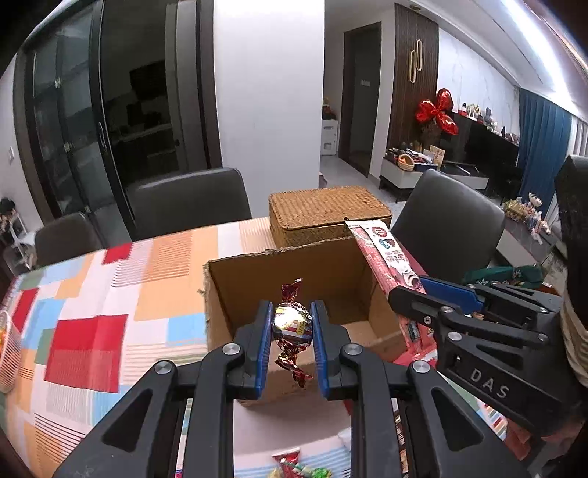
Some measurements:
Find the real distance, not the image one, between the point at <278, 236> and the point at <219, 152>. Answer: 3.0 feet
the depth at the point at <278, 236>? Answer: 1.5 feet
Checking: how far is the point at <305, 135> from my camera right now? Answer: 4.0 feet
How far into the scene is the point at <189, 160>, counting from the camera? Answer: 4.4 feet
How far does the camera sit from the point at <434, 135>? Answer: 6.4 feet
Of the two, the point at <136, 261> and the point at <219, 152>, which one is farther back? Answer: the point at <219, 152>
